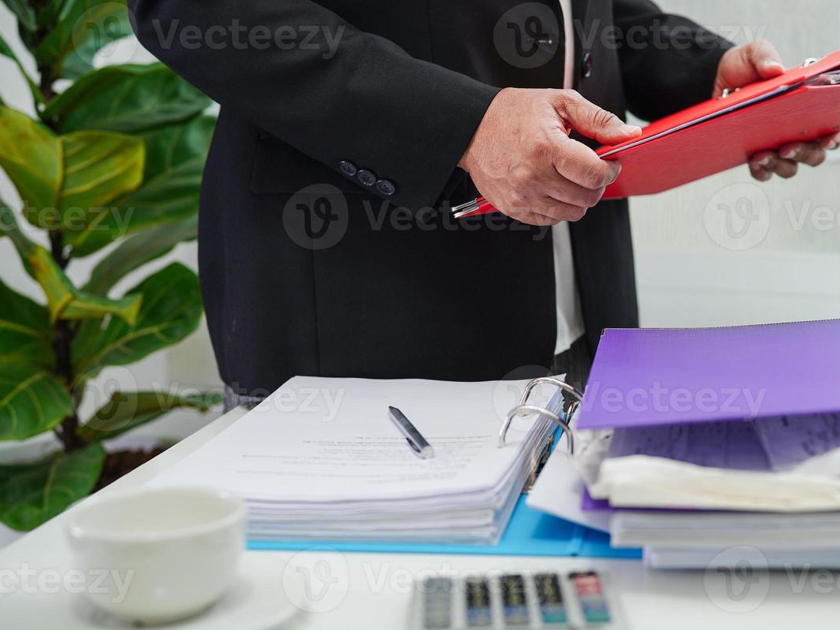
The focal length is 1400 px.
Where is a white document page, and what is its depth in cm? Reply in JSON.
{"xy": [363, 443], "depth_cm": 83.7}
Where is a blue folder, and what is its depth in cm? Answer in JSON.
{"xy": [511, 544], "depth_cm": 76.1}
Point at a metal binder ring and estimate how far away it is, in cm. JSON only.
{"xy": [544, 414], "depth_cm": 84.8}
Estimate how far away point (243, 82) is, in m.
0.95
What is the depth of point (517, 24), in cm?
107.2
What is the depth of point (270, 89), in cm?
94.9
